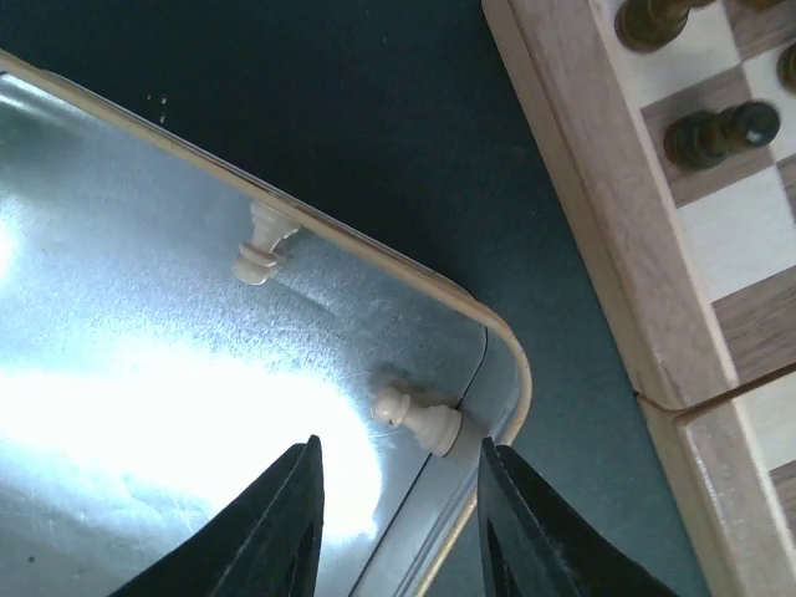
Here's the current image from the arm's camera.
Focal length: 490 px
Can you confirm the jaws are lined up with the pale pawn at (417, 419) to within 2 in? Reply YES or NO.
YES

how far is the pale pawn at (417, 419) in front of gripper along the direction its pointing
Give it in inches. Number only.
2.1

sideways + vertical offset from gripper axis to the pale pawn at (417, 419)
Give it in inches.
right by 0.2 / down by 1.2

